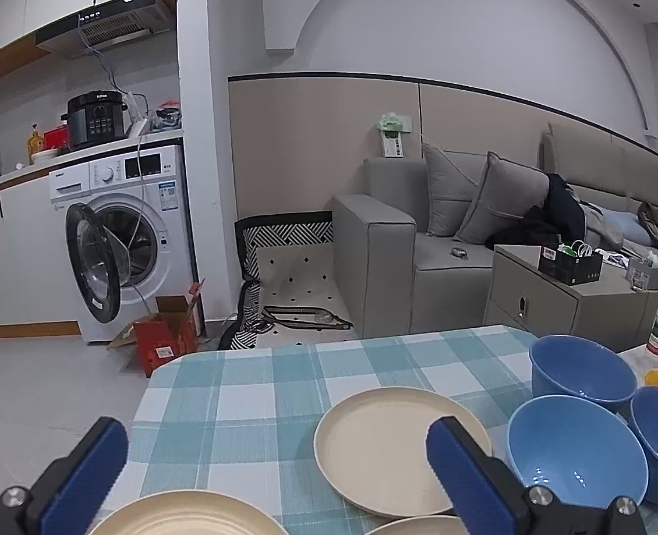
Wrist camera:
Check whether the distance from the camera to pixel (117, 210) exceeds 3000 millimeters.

no

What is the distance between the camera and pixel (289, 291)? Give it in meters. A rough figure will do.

about 1.97 meters

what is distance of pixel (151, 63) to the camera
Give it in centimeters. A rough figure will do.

about 158 centimeters

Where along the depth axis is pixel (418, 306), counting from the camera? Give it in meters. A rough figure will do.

about 1.33 meters

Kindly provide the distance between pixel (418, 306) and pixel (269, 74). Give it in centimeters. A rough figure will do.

about 138 centimeters

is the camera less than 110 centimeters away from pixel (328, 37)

no

